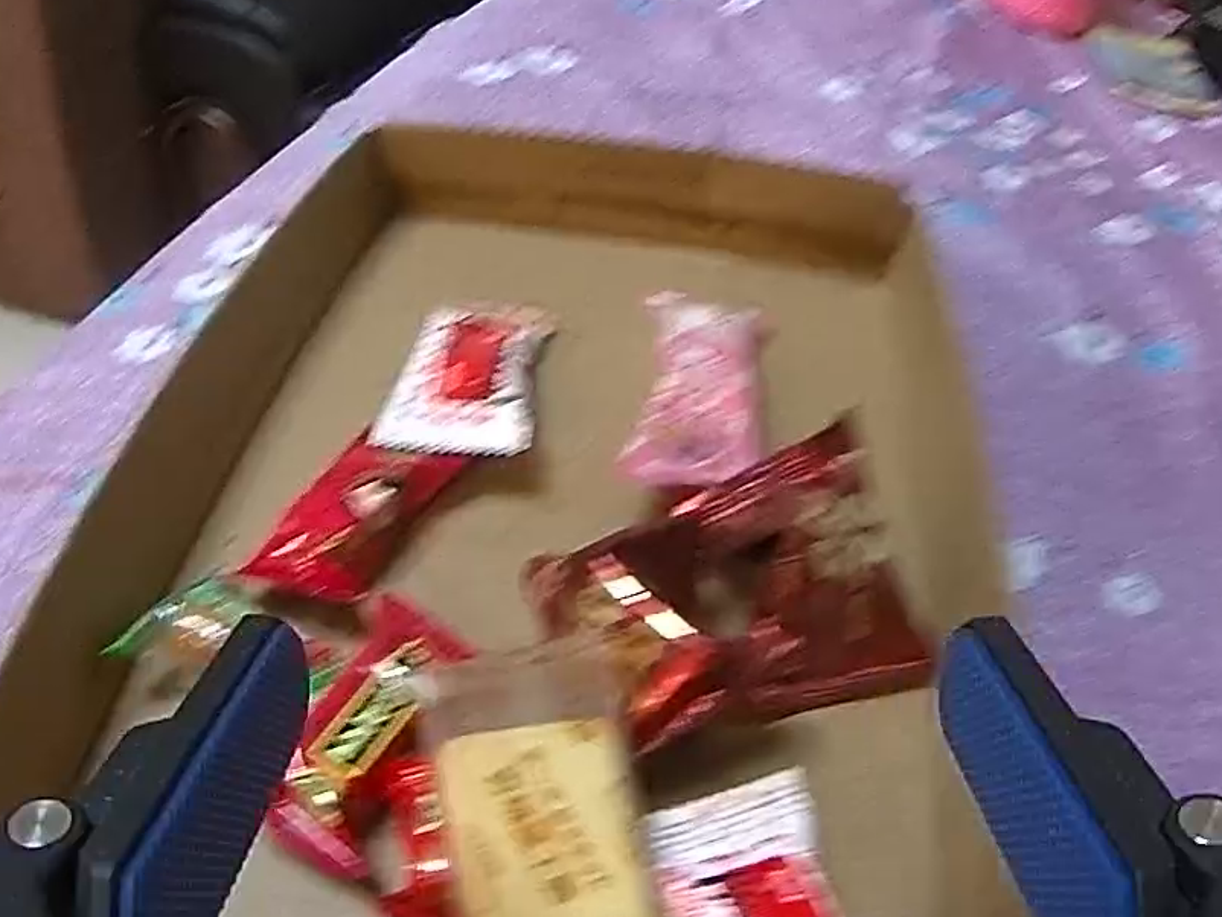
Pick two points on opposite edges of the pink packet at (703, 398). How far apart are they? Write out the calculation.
Actual span: about 3.2 cm
Edges: (650, 390), (764, 409)
Apparent span = sqrt((764 - 650)^2 + (409 - 390)^2) = 116 px
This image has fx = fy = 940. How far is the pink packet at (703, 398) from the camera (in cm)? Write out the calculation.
Distance = focal length * actual span / apparent span = 940 * 3.2 / 116 = 25.9 cm
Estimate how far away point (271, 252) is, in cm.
27.5
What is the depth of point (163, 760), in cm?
7.7
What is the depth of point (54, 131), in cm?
114.4
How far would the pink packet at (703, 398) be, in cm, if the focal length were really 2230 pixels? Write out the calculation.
Distance = focal length * actual span / apparent span = 2230 * 3.2 / 116 = 61.5 cm
